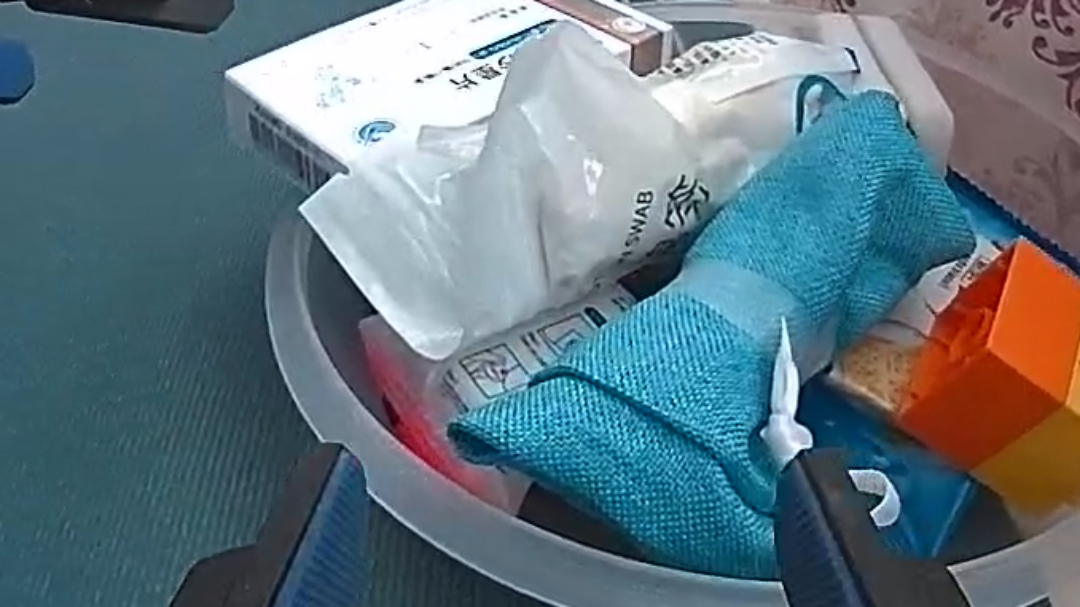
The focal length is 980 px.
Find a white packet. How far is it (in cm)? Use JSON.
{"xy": [461, 233], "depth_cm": 19.2}
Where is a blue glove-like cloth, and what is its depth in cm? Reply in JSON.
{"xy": [645, 421], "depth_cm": 15.6}
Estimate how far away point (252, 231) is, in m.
0.281
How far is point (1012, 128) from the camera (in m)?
0.276
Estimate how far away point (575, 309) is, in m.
0.208
